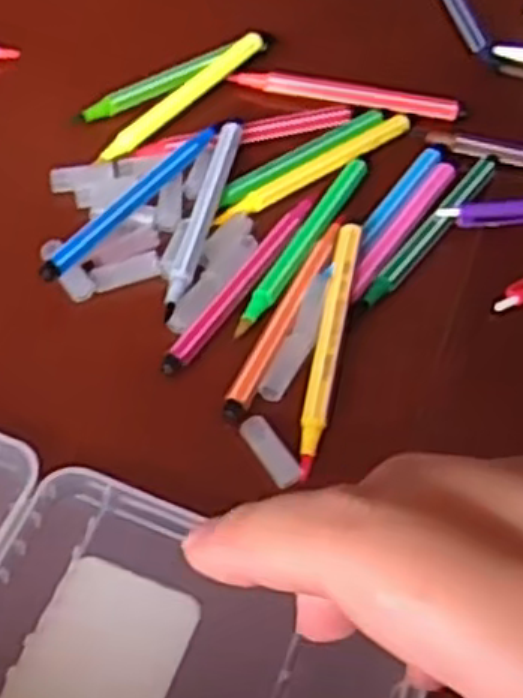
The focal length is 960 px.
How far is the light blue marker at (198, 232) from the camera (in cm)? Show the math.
Edges: (233, 121), (165, 321)
True size parallel to the image plane ≈ 9.7 cm
Size in pixels = √((233 − 165)² + (321 − 121)²) = 211 px
Depth = focal length × true size ÷ size in pixels = 960 × 9.7 ÷ 211 = 44.1 cm
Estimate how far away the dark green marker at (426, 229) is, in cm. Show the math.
Edges: (493, 159), (366, 306)
True size parallel to the image plane ≈ 9.1 cm
Size in pixels = √((493 − 366)² + (306 − 159)²) = 194 px
Depth = focal length × true size ÷ size in pixels = 960 × 9.1 ÷ 194 = 45.0 cm
